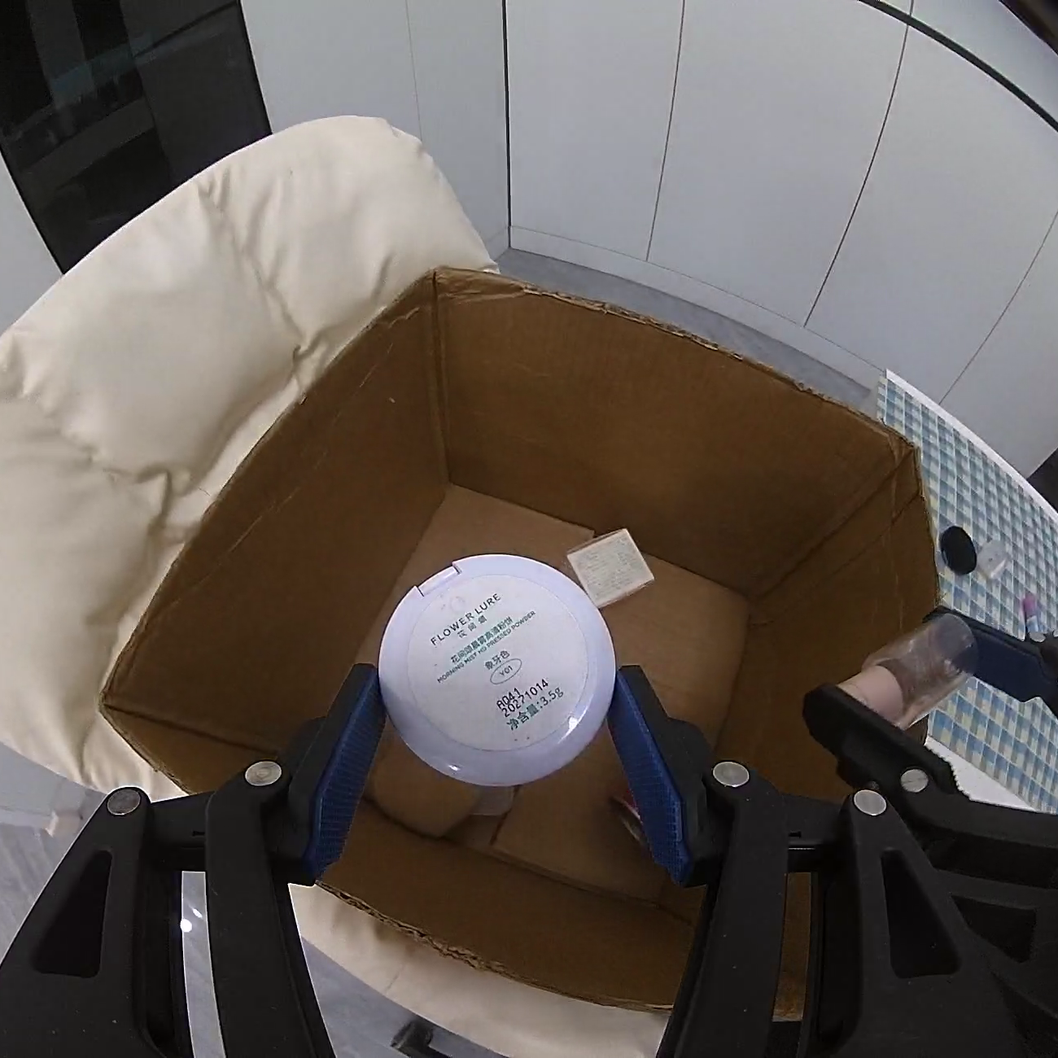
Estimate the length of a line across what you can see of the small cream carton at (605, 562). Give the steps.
Real size ≈ 4.6 cm
Edge pixels: (592, 539), (625, 597)
Apparent size = √((625 − 592)² + (597 − 539)²) = 67 px
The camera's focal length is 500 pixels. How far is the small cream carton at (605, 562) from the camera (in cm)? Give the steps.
Distance from the camera = focal length × real size / apparent size = 500 × 4.6 / 67 = 34.3 cm
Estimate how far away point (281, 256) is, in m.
0.274
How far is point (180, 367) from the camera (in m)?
0.243
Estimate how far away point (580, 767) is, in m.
0.326
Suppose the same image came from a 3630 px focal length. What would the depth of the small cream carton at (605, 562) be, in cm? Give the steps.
Distance from the camera = focal length × real size / apparent size = 3630 × 4.6 / 67 = 249.2 cm
